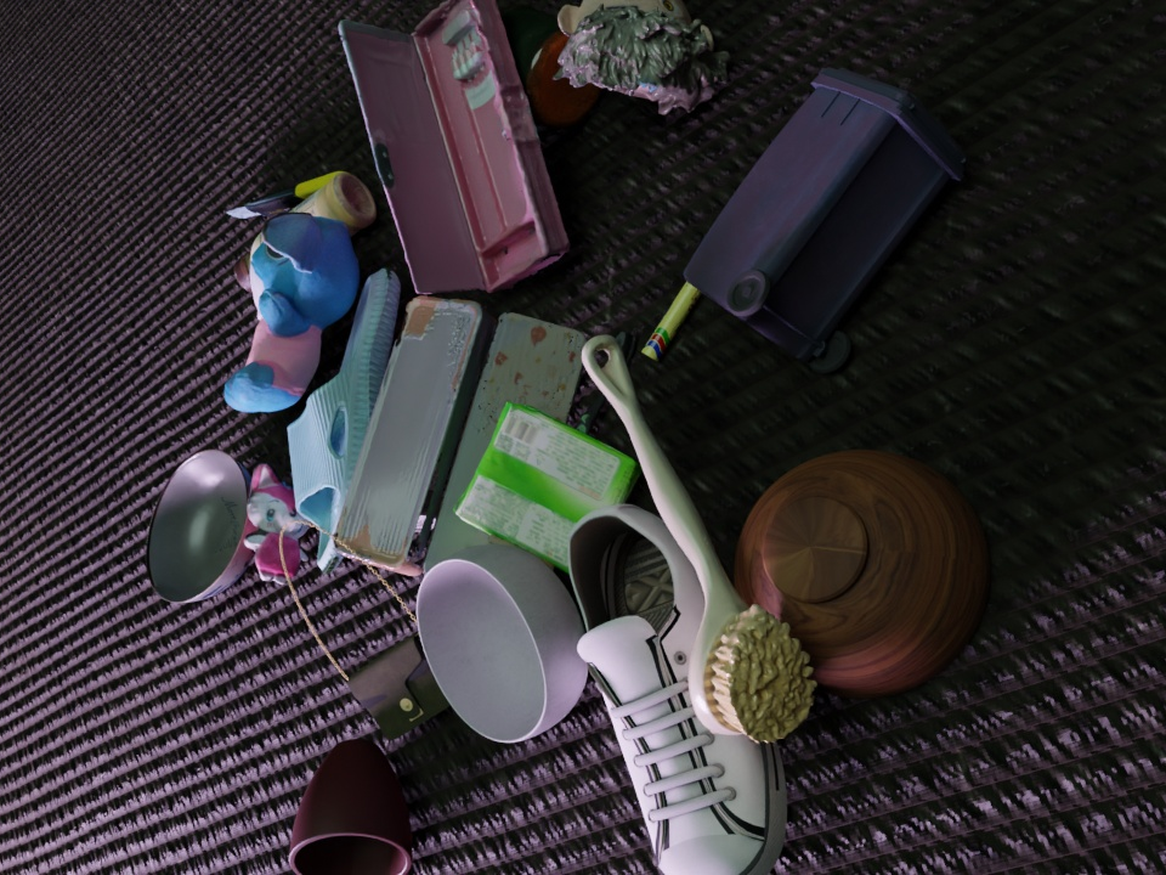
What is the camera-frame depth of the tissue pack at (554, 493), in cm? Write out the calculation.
Opposite edges: (491, 439), (624, 502)
Real size across the line of sight: about 10.4 cm
Apparent size = sqrt((624 - 491)^2 + (502 - 439)^2) = 147 px
Focal length: about 1110 px
Distance = focal length * real size / apparent size = 1110 * 10.4 / 147 = 78.5 cm
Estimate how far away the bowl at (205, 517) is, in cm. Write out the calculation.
Opposite edges: (199, 452), (199, 601)
Real size across the line of sight: about 14.0 cm
Apparent size = 601 - 452 = 149 px
Distance = focal length * real size / apparent size = 1110 * 14.0 / 149 = 104.3 cm
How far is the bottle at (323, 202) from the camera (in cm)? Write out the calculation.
Opposite edges: (233, 271), (372, 196)
Real size across the line of sight: about 15.6 cm
Apparent size = sqrt((372 - 233)^2 + (271 - 196)^2) = 158 px
Distance = focal length * real size / apparent size = 1110 * 15.6 / 158 = 109.6 cm
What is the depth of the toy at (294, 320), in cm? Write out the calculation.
Opposite edges: (309, 213), (271, 412)
Real size across the line of sight: about 17.9 cm
Apparent size = sqrt((309 - 271)^2 + (412 - 213)^2) = 203 px
Distance = focal length * real size / apparent size = 1110 * 17.9 / 203 = 97.9 cm
